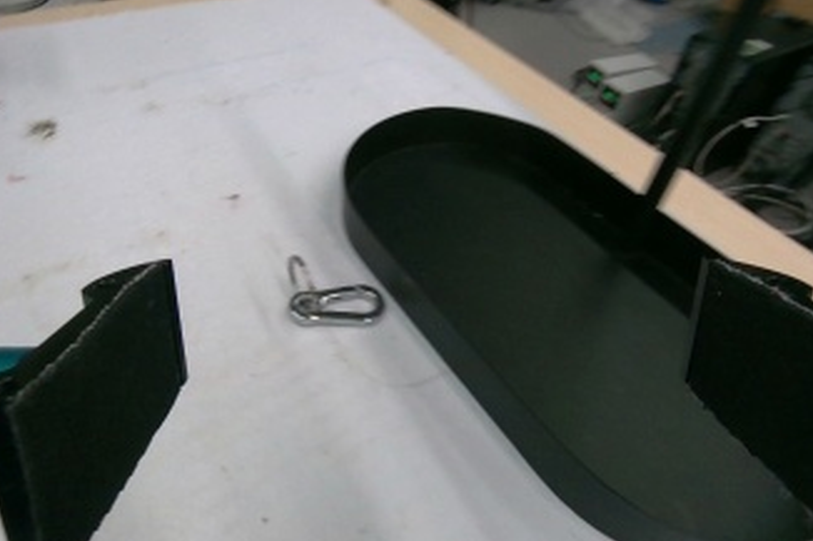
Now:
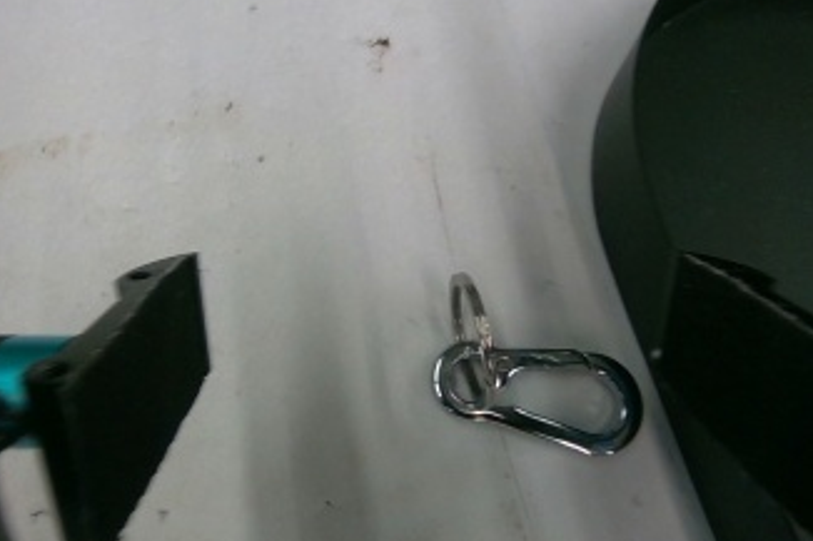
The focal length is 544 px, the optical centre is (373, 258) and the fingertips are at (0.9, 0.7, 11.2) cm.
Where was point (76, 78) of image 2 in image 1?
[70, 234]
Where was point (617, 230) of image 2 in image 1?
[360, 245]
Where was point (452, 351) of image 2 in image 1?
[295, 297]
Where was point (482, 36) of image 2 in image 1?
[282, 187]
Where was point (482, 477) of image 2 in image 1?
[322, 345]
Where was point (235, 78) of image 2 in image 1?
[162, 221]
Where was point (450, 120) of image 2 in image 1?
[274, 220]
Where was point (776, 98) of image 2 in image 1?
[415, 189]
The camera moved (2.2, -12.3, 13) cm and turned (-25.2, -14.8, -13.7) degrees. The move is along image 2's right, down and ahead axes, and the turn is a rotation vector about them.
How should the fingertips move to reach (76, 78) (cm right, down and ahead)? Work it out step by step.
Match in image 1: (70, 234)
Lens distortion: small
Without the rotation = (70, 234) rotated by (25.2, 14.8, 13.7) degrees = (249, -72)
Disparity in x = 249 - 76 = 173 px
Pixels from centre = 249 - 373 = -124 px
Depth = (focal length × move right - pixels from centre × move ahead) / disparity = (544 × 2.2 - (-124) × 13) / 173 = (1196.8 - (-1612)) / 173 = 2808.8 / 173 = 16.2 cm
Right of the camera = (x - centre x) × depth / focal length = (76 - 373) × 16.2 / 544 = -8.8 cm
Down from the camera = (y - centre y) × depth / focal length = (78 - 258) × 16.2 / 544 = -5.4 cm
From the fingertips = (right, down, depth) - fingertips = (-8.8, -5.4, 16.2) - (0.9, 0.7, 11.2) = (-9.7, -6.1, 5.0) cm
Would the fingertips close on that exact spot? no
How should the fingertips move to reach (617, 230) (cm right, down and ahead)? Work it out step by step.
Match in image 1: (360, 245)
Lens distortion: small
Without the rotation = (360, 245) rotated by (25.2, 14.8, 13.7) degrees = (547, -2)
Disparity in y = -2 - 230 = -232 px
Pixels from centre = -2 - 258 = -260 px
Depth = (focal length × move down - pixels from centre × move ahead) / disparity = (544 × (-12.3) - (-260) × 13) / (-232) = (-6691.2 - (-3380)) / (-232) = -3311.2 / (-232) = 14.3 cm
Right of the camera = (x - centre x) × depth / focal length = (617 - 373) × 14.3 / 544 = 6.4 cm
Down from the camera = (y - centre y) × depth / focal length = (230 - 258) × 14.3 / 544 = -0.7 cm
From the fingertips = (right, down, depth) - fingertips = (6.4, -0.7, 14.3) - (0.9, 0.7, 11.2) = (5.5, -1.4, 3.1) cm
Would the fingertips close on that exact spot? no
